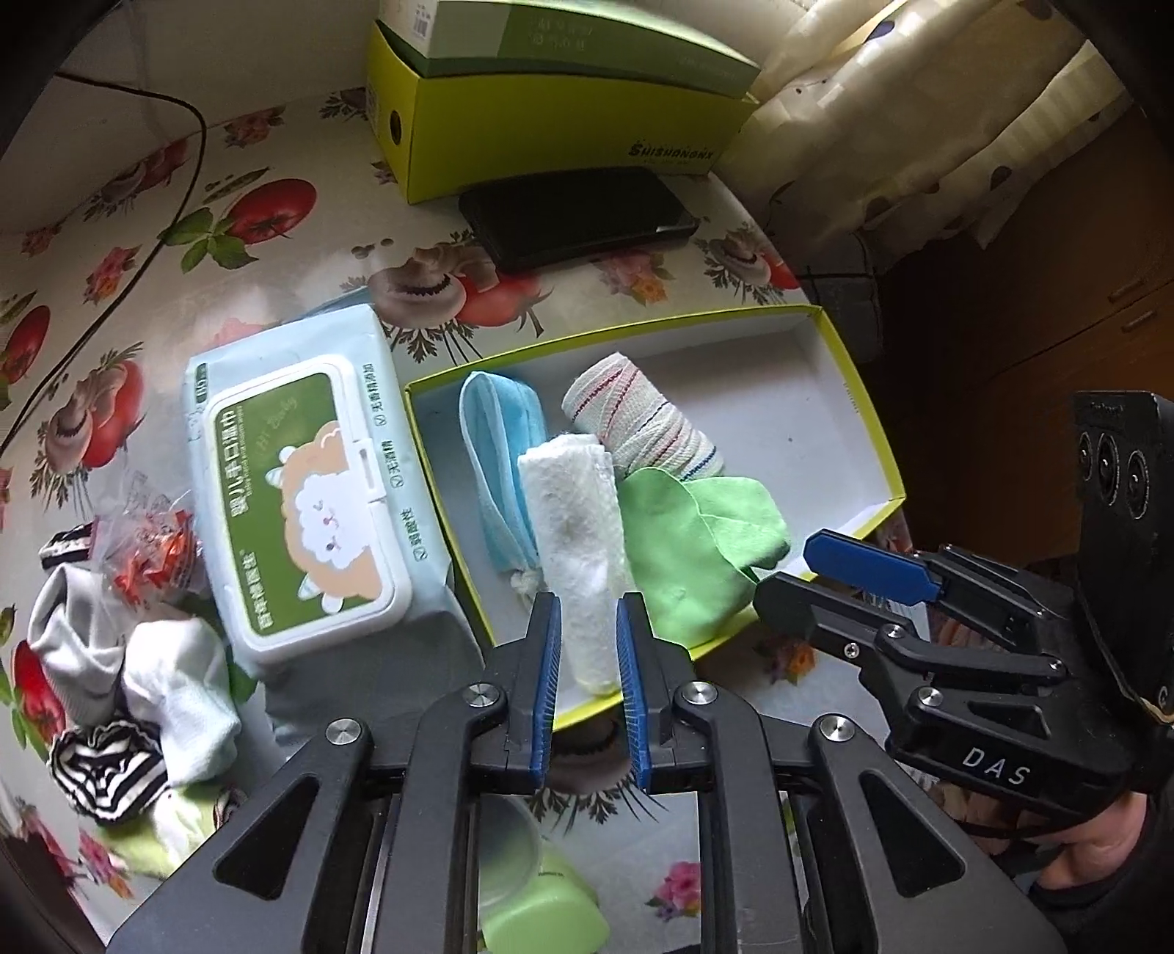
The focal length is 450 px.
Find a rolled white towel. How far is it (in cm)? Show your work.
Location: (574, 514)
Endpoints: (562, 434), (602, 697)
Size in pixels = √((602 − 562)² + (697 − 434)²) = 266 px
Physical size ≈ 10.7 cm
Distance = focal length × physical size / size in pixels = 450 × 10.7 / 266 = 18.1 cm
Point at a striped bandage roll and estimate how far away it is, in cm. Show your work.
Location: (632, 411)
Endpoints: (581, 375), (686, 480)
Size in pixels = √((686 − 581)² + (480 − 375)²) = 148 px
Physical size ≈ 6.4 cm
Distance = focal length × physical size / size in pixels = 450 × 6.4 / 148 = 19.5 cm
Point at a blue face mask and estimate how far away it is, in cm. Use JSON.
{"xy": [491, 456], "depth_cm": 17.2}
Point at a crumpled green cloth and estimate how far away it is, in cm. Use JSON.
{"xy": [689, 542], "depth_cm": 18.7}
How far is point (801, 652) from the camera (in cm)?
24.4
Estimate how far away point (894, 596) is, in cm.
14.6
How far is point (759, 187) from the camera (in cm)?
33.4
